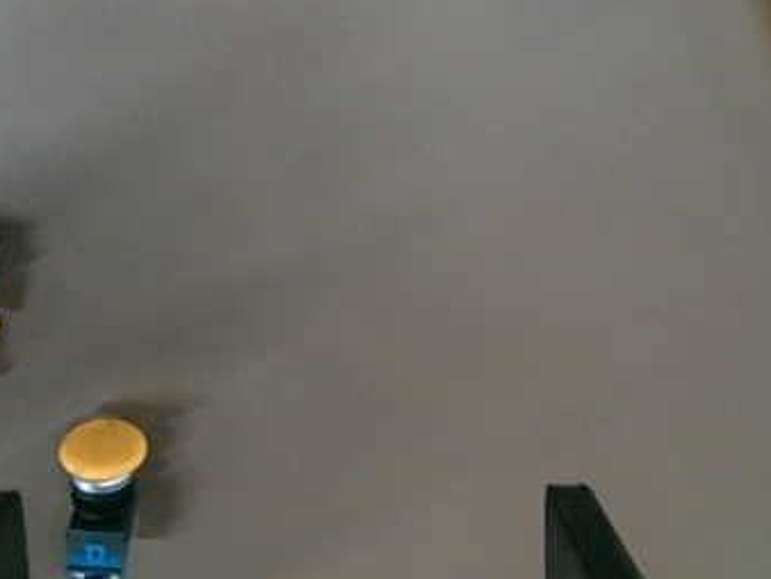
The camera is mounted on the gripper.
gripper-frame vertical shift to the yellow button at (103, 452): 0.090 metres down
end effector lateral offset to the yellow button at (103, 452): 0.097 metres left
